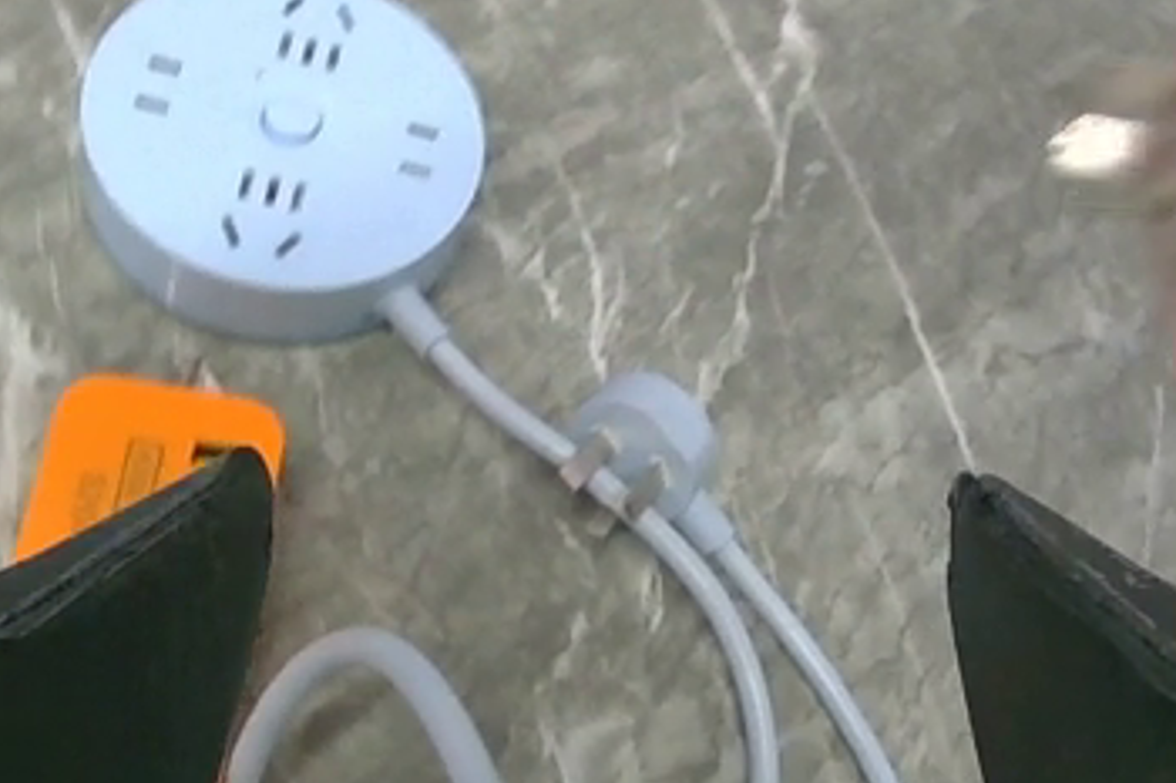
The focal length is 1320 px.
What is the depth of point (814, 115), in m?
0.44
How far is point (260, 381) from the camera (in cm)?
33.1
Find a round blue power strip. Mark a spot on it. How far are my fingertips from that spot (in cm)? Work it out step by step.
Where the fingertips would meet: at (605, 498), depth: about 14.9 cm
Round blue power strip: at (283, 146), depth: about 33.0 cm
Forward = object depth - fingertip depth = 33.0 - 14.9 = 18.1 cm
Right of the fingertips: about -8.8 cm
Down from the fingertips: about -6.7 cm
Straight-line distance = sqrt(forward^2 + right^2 + down^2) = sqrt(18.1^2 + (-8.8)^2 + (-6.7)^2) = 21.2 cm
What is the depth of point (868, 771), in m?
0.33
